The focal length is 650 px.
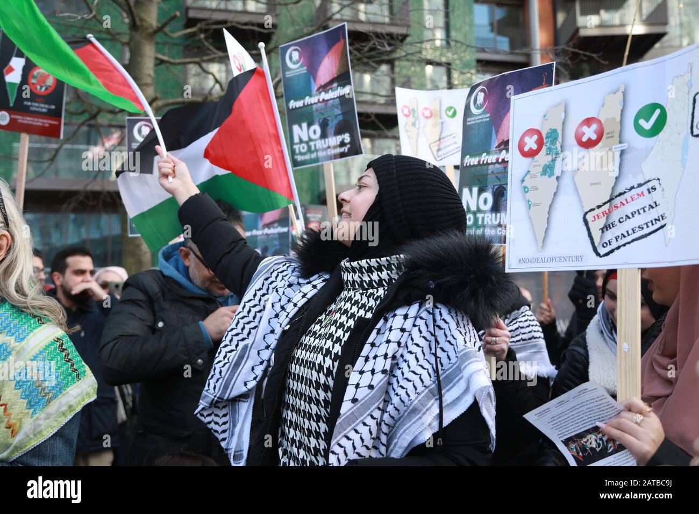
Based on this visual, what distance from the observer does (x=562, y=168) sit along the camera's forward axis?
6.74 feet

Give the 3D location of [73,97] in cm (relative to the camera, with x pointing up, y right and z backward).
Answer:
(256, -443, -1042)

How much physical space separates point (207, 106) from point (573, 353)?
2336 mm

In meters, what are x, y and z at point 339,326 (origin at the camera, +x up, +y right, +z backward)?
(-0.22, -0.03, -2.00)

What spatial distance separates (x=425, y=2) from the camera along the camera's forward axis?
766 inches

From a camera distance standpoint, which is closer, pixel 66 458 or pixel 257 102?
pixel 66 458

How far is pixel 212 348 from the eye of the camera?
119 inches

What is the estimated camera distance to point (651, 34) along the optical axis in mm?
19609

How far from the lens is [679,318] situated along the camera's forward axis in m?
1.81

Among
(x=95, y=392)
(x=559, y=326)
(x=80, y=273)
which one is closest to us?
(x=95, y=392)

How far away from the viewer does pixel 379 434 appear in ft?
5.91

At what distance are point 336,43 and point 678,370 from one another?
3.32 metres

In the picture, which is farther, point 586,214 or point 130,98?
point 130,98

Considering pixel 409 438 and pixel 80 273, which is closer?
pixel 409 438

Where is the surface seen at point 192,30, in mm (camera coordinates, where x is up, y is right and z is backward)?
(2878, -2002, -8250)

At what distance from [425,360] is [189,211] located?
1.18m

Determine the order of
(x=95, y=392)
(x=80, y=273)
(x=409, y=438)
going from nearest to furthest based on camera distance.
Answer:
(x=409, y=438) < (x=95, y=392) < (x=80, y=273)

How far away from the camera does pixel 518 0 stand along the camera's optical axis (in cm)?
2306

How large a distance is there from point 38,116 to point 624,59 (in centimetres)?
400

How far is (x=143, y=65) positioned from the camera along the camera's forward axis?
7676 mm

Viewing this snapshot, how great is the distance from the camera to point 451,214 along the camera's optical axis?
207cm

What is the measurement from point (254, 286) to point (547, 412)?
3.50 feet
